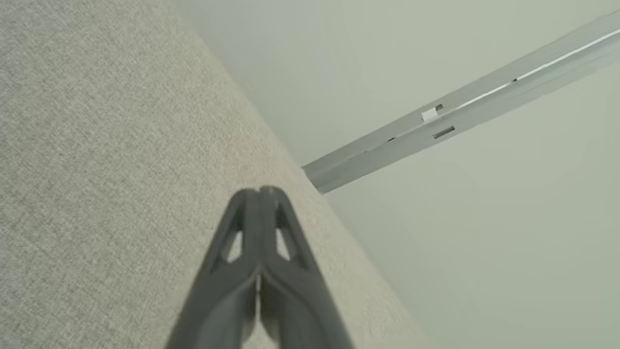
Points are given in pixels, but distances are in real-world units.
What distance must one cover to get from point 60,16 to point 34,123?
78 mm

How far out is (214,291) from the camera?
0.239 ft

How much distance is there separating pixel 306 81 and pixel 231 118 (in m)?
0.366

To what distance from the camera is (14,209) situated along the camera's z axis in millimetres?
162

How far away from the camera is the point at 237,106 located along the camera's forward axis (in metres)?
0.377

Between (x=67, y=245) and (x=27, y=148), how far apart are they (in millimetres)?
44

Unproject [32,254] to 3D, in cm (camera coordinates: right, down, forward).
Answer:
(-10.5, 3.1, 16.2)

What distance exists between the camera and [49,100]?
199 mm

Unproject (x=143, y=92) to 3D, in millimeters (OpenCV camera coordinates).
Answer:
(-100, -50, 266)

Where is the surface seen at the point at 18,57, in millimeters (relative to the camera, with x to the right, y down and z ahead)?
(-133, -54, 193)

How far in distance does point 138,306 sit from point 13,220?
2.56 inches

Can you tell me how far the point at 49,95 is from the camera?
0.656 feet

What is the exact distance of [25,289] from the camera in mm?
154

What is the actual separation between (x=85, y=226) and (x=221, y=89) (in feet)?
0.662

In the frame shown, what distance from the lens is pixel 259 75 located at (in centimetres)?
70.0

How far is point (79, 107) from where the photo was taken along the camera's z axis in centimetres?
21.3

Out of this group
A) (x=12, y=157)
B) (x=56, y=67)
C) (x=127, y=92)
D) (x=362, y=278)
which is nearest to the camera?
(x=12, y=157)

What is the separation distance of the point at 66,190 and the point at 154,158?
0.066 metres

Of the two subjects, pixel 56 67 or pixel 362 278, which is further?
pixel 362 278

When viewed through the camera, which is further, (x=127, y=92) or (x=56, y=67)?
(x=127, y=92)

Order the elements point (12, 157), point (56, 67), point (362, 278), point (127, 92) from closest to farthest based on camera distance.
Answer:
point (12, 157) < point (56, 67) < point (127, 92) < point (362, 278)

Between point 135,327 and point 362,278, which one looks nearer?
point 135,327

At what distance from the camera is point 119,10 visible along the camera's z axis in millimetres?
284
